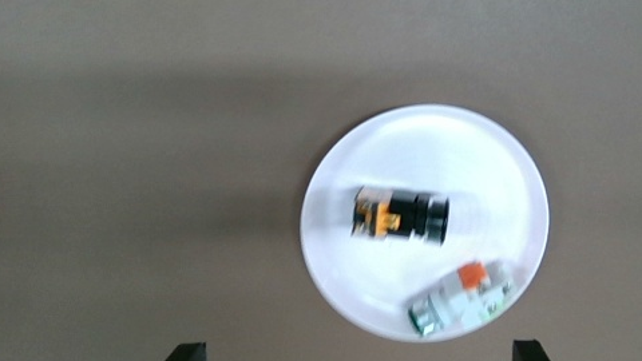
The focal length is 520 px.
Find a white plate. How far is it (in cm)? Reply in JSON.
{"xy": [451, 153], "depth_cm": 38.6}
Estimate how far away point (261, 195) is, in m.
0.392
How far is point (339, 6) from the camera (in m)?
0.362
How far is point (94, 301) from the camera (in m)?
0.405
